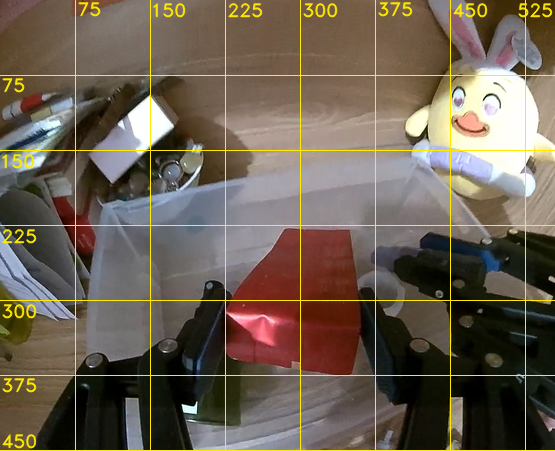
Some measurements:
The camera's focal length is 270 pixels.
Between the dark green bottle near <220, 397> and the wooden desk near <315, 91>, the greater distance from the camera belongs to the wooden desk.
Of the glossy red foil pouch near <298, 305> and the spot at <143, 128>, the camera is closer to the glossy red foil pouch near <298, 305>.
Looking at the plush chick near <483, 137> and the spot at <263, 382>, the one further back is the plush chick near <483, 137>.
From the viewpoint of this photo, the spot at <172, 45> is 19.2 centimetres away.
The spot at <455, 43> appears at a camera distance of 22.2 centimetres.
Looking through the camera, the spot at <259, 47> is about 21.8 centimetres away.
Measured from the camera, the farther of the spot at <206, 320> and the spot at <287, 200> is the spot at <287, 200>.
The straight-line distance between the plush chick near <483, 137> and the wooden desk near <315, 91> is 19.7 centimetres.
